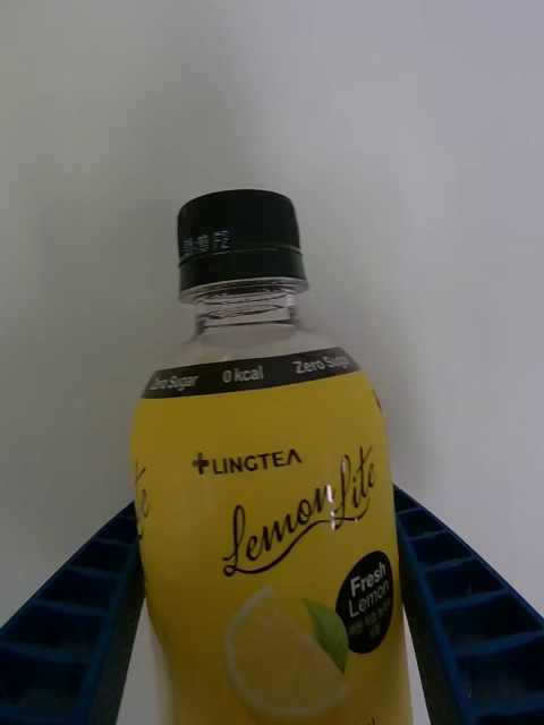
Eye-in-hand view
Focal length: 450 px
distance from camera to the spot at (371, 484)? Its depth is about 9.8 cm.
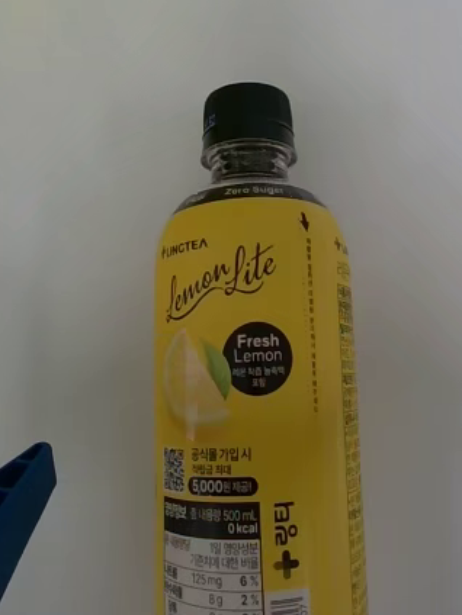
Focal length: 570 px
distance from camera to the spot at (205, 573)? Its depth is about 15.2 cm.
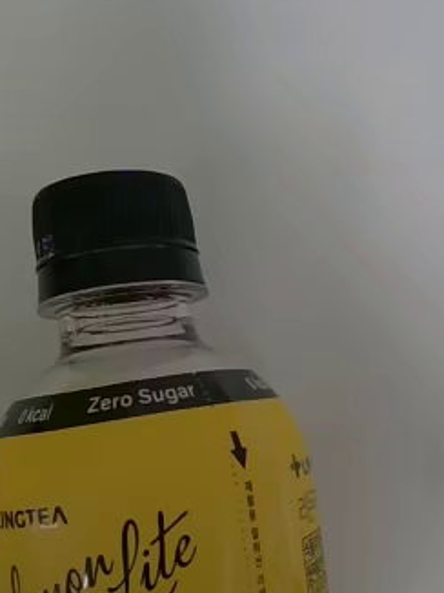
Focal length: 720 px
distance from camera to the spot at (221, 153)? Its depth is about 18.0 cm.
